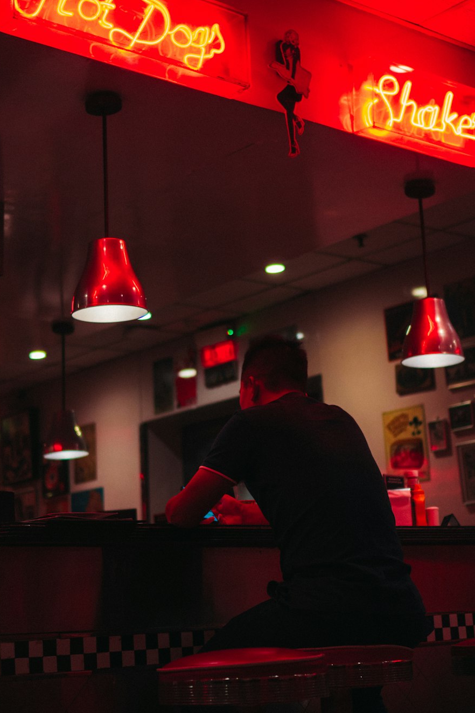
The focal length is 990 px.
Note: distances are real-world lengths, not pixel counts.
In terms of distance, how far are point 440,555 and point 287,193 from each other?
71.0 inches

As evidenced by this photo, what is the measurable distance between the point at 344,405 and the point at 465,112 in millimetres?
3331

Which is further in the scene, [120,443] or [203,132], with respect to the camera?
[120,443]

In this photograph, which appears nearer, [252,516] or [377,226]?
[252,516]

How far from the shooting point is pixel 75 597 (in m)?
2.91

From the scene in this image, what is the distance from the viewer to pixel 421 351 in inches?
187

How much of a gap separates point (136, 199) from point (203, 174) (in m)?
0.43

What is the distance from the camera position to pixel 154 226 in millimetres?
5031

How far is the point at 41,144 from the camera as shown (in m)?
4.01

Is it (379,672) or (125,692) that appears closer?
(379,672)

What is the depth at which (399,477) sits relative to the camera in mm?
4411

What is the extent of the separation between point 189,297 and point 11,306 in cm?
118

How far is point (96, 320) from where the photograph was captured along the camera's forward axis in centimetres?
416

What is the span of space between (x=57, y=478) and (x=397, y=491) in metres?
6.24

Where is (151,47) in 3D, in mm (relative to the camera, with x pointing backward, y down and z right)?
(-3458, -1081, -300)

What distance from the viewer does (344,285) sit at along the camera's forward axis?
24.9 feet

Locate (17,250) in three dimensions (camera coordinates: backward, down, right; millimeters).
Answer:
(-5229, -558, -1162)

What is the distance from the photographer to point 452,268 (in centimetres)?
688

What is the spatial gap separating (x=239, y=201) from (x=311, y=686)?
2.89 meters

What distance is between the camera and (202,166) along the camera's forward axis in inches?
170

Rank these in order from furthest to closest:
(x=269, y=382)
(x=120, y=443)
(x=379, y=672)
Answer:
(x=120, y=443) > (x=269, y=382) > (x=379, y=672)

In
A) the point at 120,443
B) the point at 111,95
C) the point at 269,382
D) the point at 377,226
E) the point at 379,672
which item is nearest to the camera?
the point at 379,672

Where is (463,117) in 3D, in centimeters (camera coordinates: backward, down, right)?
(-446, -107, 102)
